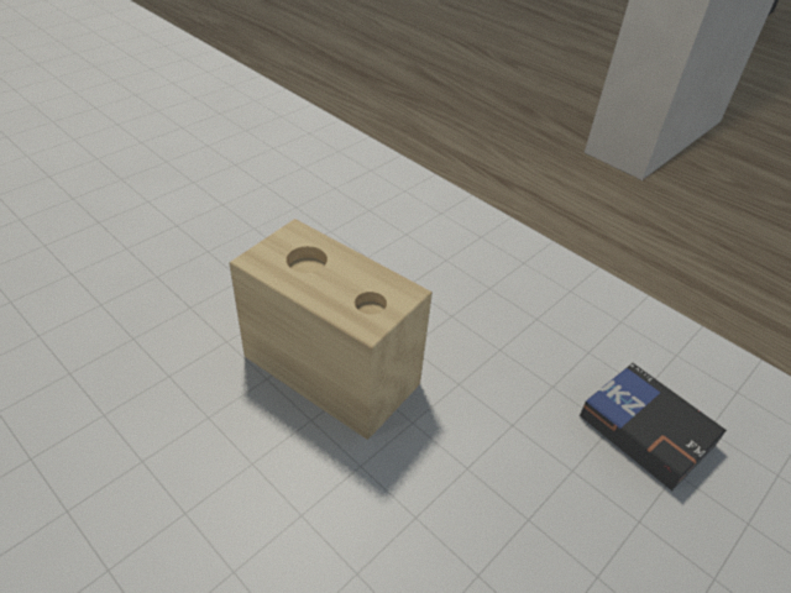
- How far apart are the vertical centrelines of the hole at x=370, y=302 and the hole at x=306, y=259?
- 4 cm
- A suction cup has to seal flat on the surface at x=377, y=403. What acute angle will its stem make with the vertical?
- 90 deg
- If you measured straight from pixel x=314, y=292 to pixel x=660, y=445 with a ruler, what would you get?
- 17 cm
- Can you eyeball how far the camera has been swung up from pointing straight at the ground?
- 46 deg
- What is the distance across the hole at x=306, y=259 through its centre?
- 2 cm
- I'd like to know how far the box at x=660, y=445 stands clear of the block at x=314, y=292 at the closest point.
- 8 cm
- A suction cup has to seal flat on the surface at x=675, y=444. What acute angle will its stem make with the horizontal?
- 90 deg
